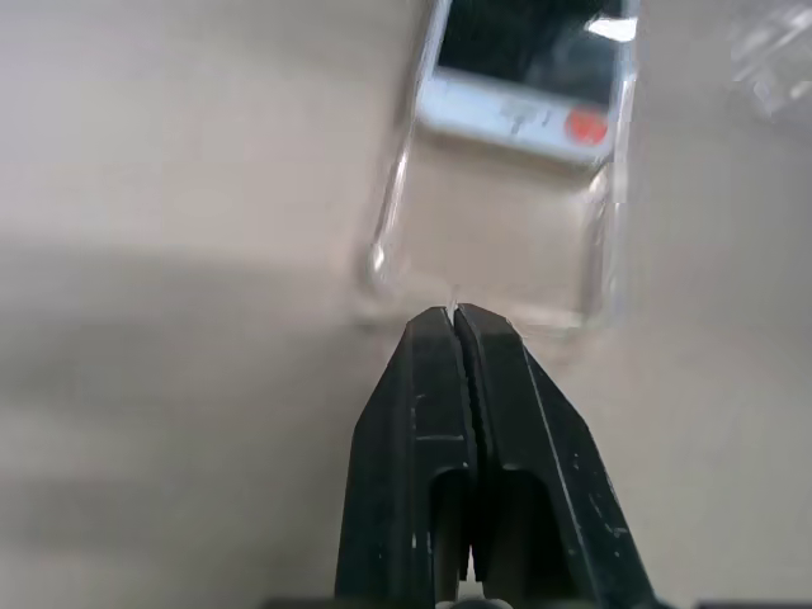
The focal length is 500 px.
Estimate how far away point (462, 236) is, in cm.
11.7
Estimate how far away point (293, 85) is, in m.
0.126
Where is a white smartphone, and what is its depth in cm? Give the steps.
Pixel: (537, 102)
Edges: (420, 66), (622, 83)
Size in the image = sqrt((622 - 420)^2 + (83 - 66)^2) = 203 px
True size: about 5.2 cm
Distance from the camera = focal length * true size / size in the image = 500 * 5.2 / 203 = 12.8 cm
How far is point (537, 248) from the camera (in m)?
0.118
